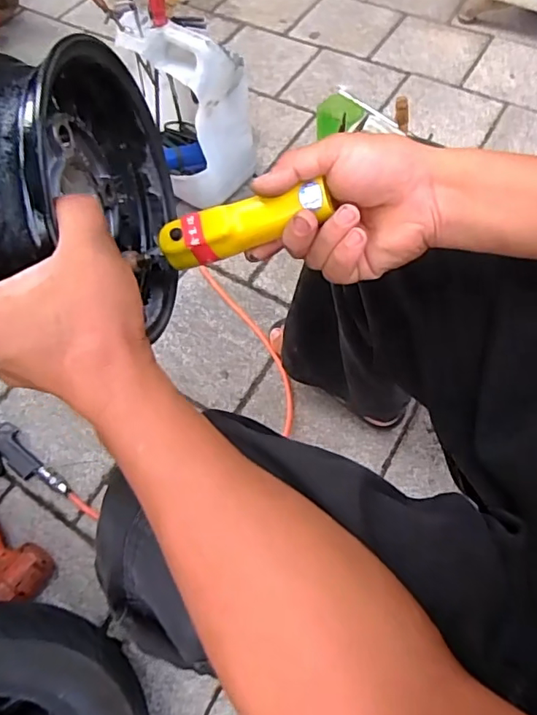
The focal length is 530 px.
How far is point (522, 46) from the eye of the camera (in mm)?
1318

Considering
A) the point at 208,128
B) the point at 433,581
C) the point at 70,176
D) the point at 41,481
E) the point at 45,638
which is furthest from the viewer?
the point at 208,128

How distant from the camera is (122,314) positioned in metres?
0.29

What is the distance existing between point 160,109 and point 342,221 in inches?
34.38

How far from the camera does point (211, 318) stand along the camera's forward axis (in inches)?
38.85

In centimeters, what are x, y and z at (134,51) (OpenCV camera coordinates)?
(-23.6, -53.9, 88.4)

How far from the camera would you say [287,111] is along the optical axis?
1.23 meters

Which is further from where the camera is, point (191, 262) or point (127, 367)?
point (191, 262)

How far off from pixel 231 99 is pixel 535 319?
721mm

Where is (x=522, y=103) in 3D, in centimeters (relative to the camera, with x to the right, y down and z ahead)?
(61.4, -61.5, 122.1)

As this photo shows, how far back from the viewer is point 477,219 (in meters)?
0.36

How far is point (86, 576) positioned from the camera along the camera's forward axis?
0.79 metres

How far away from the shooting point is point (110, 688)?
549 mm

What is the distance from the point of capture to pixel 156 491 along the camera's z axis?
0.27 meters

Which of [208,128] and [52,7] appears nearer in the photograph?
[208,128]

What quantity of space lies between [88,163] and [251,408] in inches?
21.93

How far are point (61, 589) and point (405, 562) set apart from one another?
0.63m

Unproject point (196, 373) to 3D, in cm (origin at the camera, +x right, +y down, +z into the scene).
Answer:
(-12.5, 2.5, 93.7)

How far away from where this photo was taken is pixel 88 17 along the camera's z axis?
140.9 cm

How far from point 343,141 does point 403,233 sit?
7.8 centimetres

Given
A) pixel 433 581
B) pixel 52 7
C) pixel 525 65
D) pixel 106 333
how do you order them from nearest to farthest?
pixel 106 333
pixel 433 581
pixel 525 65
pixel 52 7

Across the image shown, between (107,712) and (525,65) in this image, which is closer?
(107,712)

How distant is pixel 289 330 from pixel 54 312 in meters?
0.52
